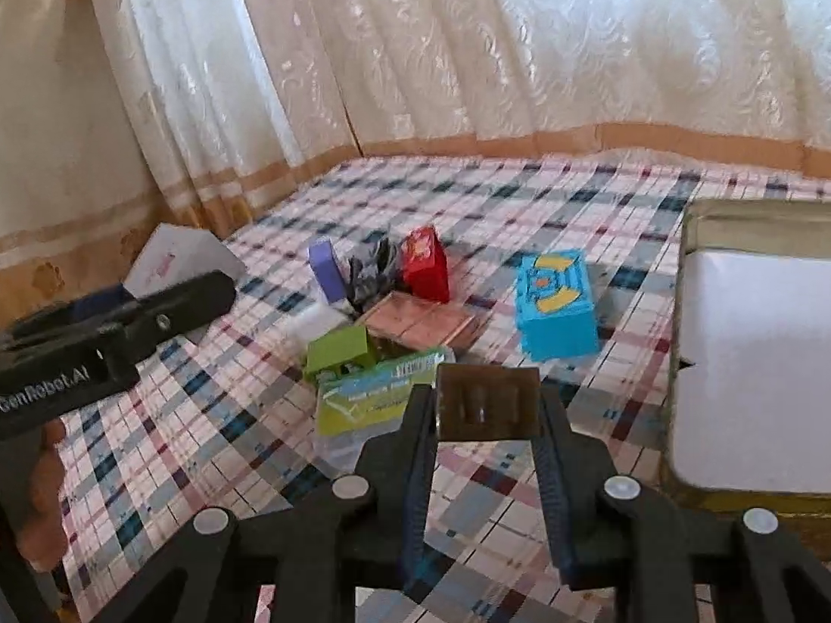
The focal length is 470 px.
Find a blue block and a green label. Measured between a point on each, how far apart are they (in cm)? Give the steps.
Blue block: pixel (556, 309), depth ≈ 24.3 cm
Green label: pixel (372, 389), depth ≈ 23.1 cm
Gap in the image plane ≈ 10.4 cm
Depth gap = 24.3 - 23.1 = 1.2 cm
Straight-line distance = sqrt(gap in the image plane^2 + depth gap^2) = sqrt(10.4^2 + 1.2^2) = 10.5 cm
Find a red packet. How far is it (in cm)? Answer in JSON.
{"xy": [426, 264], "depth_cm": 31.0}
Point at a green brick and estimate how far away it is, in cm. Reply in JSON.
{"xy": [338, 351], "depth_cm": 25.5}
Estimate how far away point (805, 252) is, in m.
0.249
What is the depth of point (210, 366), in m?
0.328
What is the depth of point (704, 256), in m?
0.273
